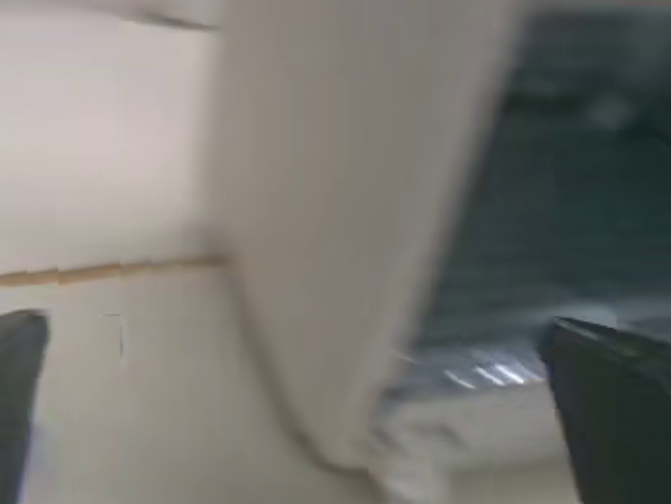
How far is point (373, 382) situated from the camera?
250 mm

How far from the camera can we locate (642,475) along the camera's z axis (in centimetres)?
8.0

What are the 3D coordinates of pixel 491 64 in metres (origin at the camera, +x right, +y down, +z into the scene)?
(0.035, -0.043, 0.182)

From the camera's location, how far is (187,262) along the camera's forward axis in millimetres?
372

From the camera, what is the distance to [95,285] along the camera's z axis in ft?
1.140

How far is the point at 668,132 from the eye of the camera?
1.378 feet

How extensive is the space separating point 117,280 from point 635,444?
11.88 inches

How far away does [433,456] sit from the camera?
0.856ft

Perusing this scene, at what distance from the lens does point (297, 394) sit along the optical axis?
291 millimetres

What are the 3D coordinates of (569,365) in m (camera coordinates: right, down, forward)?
(0.029, 0.014, 0.098)

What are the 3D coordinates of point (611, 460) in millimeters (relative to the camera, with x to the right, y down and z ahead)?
(30, 23, 87)

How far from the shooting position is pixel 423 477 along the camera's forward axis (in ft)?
0.855

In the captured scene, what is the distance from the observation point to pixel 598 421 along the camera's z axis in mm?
90
